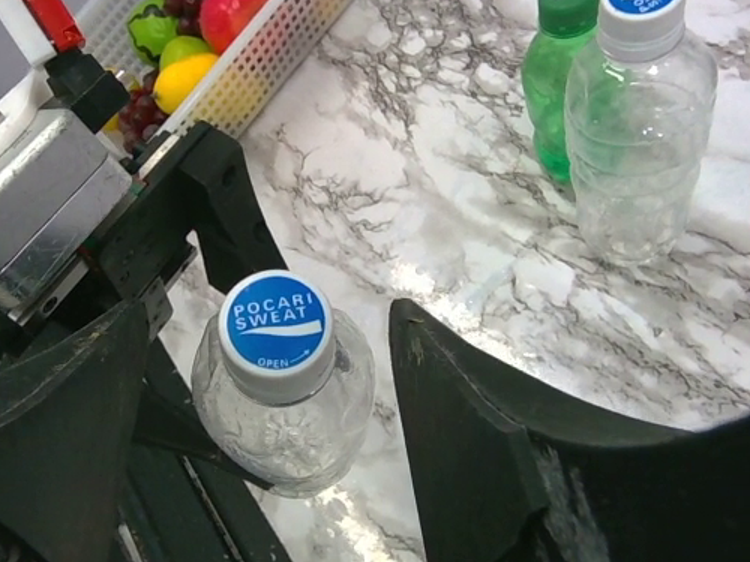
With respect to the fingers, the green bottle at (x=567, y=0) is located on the right.
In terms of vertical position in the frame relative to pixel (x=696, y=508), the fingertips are further up.
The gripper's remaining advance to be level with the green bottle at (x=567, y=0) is 20.7 centimeters.
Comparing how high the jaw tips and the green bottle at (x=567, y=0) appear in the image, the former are lower.
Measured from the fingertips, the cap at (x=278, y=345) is 1.0 centimeters away.
